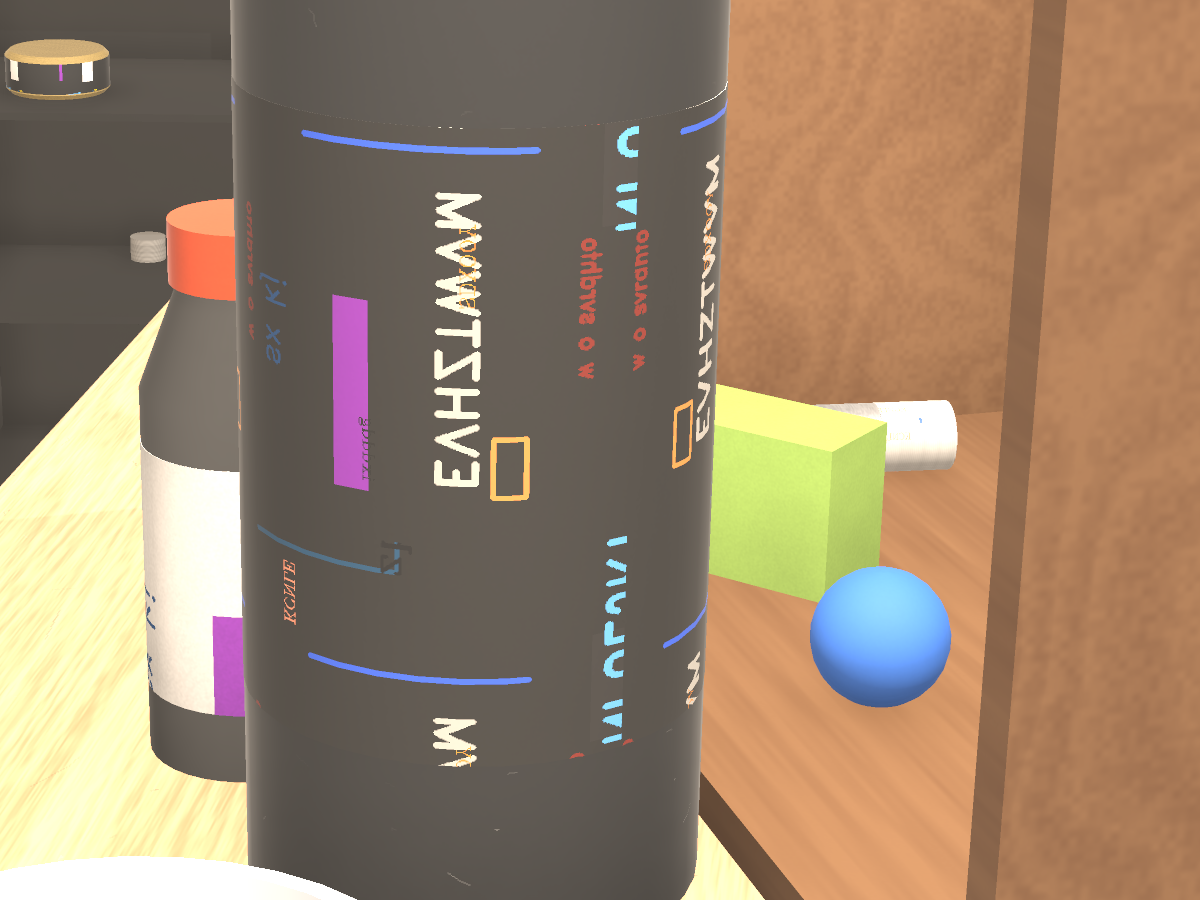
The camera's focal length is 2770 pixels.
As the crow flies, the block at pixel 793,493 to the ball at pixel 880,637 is 0.07 m.
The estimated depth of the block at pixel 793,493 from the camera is 0.64 m.
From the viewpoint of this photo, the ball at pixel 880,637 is 0.57 m away.
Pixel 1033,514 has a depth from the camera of 0.41 m.
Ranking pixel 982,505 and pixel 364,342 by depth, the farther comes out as pixel 982,505.
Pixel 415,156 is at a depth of 0.45 m.
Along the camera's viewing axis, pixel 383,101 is 0.45 m out.
